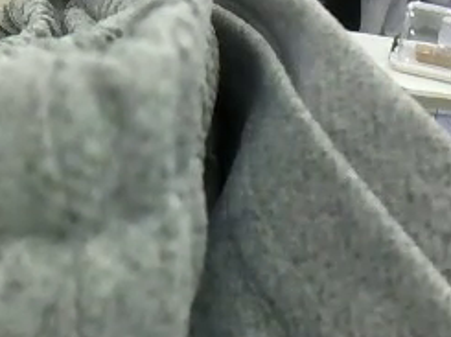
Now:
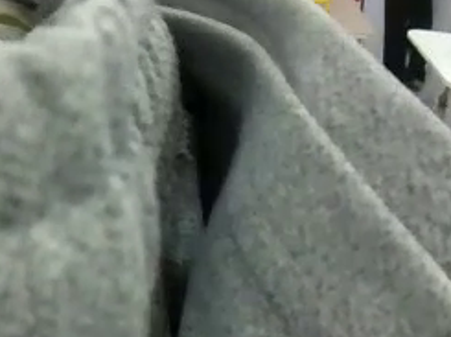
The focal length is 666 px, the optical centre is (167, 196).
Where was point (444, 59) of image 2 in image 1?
[375, 60]
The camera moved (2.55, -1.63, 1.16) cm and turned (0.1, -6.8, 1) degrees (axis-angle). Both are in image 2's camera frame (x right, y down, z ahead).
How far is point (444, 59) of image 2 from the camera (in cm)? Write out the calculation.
Match in image 1: (375, 60)
Lens distortion: too large to triangulate
Depth ≈ 174.5 cm
